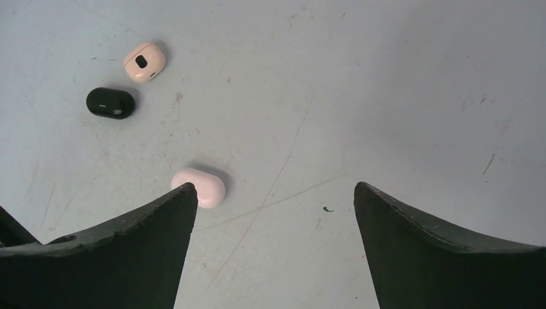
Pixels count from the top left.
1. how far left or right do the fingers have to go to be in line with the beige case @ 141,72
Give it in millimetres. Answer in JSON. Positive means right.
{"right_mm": -173}
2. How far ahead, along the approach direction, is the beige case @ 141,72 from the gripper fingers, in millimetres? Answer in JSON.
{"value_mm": 229}
